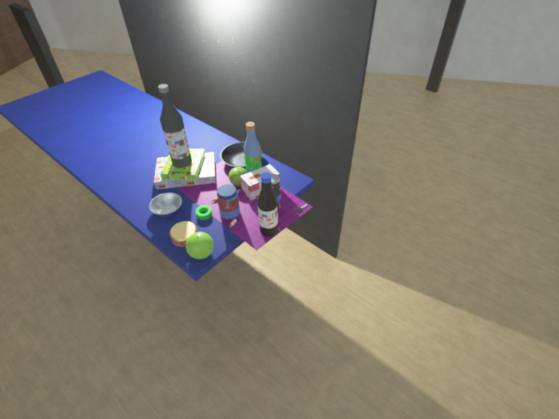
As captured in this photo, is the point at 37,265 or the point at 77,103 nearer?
the point at 77,103

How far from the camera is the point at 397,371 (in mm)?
1545

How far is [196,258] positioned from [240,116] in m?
1.003

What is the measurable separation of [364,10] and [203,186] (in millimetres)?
805

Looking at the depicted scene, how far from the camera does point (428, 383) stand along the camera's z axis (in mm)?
1506

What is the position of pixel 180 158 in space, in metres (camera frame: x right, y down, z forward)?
(-0.360, -0.187, 1.303)

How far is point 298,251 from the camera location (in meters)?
2.027

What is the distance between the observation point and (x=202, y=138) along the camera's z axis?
158.2cm

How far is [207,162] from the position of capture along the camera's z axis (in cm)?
139.7

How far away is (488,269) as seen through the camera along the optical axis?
191.6cm

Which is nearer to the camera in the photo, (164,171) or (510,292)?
(164,171)

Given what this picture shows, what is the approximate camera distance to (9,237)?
2137 millimetres

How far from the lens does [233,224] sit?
3.911 ft

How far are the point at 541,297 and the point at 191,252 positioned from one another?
5.781ft

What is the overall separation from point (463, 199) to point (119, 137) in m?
2.048

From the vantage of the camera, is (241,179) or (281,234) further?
(281,234)

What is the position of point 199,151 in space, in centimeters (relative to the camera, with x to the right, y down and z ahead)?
(-31.5, -23.0, 140.8)
